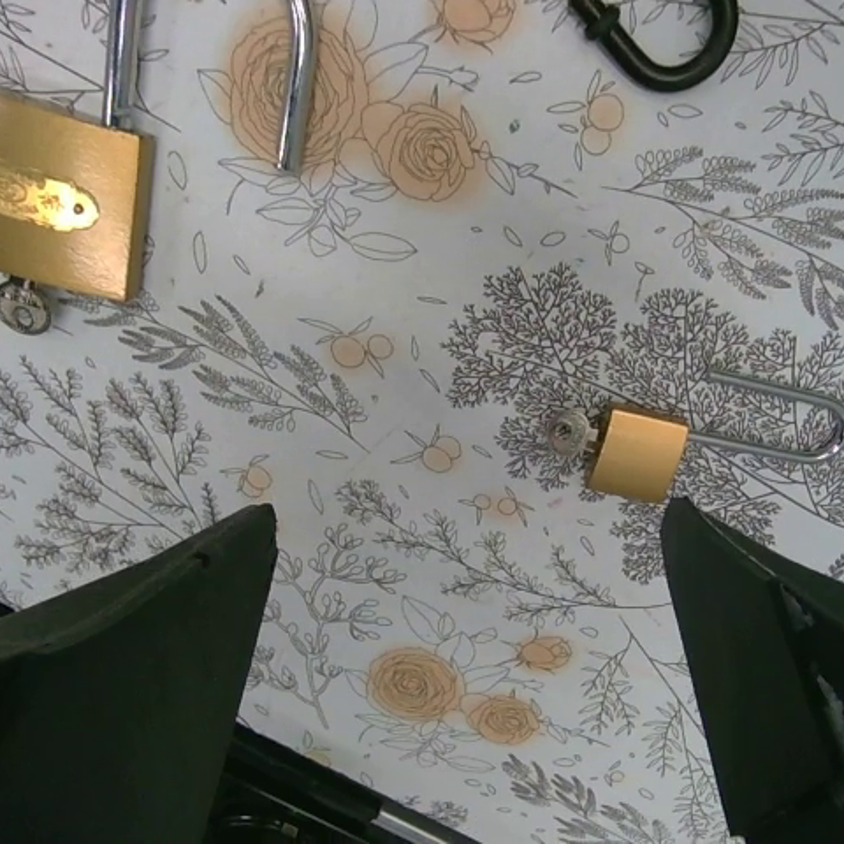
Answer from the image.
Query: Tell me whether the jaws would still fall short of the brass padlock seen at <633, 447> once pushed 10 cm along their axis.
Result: no
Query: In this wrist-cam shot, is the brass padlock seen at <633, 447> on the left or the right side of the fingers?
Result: right
